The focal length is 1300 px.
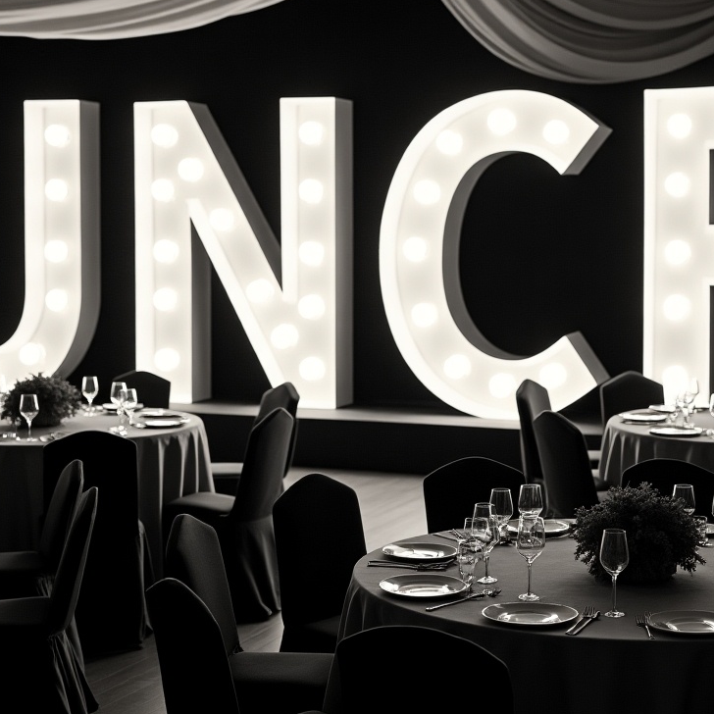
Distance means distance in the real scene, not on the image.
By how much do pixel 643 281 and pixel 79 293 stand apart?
14.7ft

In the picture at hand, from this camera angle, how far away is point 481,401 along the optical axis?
9374 mm

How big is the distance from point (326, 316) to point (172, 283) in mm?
1342

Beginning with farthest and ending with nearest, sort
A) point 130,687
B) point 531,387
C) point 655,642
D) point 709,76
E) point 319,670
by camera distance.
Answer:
1. point 709,76
2. point 531,387
3. point 130,687
4. point 319,670
5. point 655,642

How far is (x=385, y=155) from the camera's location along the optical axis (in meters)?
10.2

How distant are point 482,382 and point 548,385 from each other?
0.48 metres

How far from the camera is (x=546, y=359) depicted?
9175mm

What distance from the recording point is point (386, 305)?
955cm

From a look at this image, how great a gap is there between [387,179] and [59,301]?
9.38ft

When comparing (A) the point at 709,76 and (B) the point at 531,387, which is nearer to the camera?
(B) the point at 531,387

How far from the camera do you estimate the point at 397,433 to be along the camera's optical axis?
31.3 ft

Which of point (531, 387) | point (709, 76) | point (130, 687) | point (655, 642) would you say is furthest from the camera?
point (709, 76)

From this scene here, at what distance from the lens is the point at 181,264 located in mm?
10228

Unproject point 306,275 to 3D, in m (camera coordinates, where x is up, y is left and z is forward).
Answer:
(0.62, 0.38, 9.87)

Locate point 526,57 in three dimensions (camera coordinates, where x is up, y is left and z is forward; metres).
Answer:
(1.94, -1.10, 8.40)

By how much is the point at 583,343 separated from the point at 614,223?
1.03 metres

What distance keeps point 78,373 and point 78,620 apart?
552 cm

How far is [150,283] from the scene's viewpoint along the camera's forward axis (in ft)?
33.8

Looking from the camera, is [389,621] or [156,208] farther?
[156,208]

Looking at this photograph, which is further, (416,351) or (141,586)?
(416,351)

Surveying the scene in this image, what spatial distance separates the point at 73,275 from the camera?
1057 centimetres

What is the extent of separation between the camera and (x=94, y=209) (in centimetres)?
1075

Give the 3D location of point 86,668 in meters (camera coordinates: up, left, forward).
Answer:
(-1.29, 1.12, 5.41)
